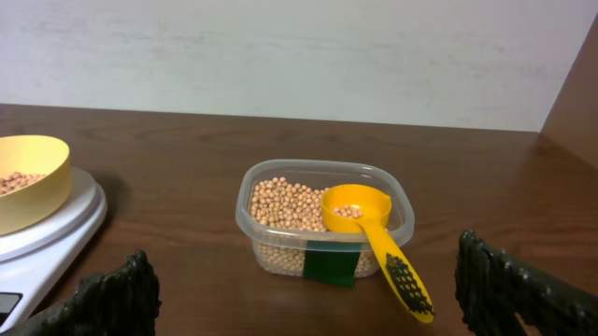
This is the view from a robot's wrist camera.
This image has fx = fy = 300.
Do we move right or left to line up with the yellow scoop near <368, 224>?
right
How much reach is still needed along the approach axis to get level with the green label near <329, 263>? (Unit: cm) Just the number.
13.4
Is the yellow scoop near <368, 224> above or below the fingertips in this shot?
above
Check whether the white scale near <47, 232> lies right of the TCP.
no
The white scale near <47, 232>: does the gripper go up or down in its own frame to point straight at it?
down
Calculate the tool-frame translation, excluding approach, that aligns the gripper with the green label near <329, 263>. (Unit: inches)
right 1.1; down 4.6
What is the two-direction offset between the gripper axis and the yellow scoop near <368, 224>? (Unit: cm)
right 5.8; down 7.4
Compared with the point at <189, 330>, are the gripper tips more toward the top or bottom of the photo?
top
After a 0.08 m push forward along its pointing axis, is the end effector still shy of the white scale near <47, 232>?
yes
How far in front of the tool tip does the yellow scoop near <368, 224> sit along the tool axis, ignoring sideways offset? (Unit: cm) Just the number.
13.4
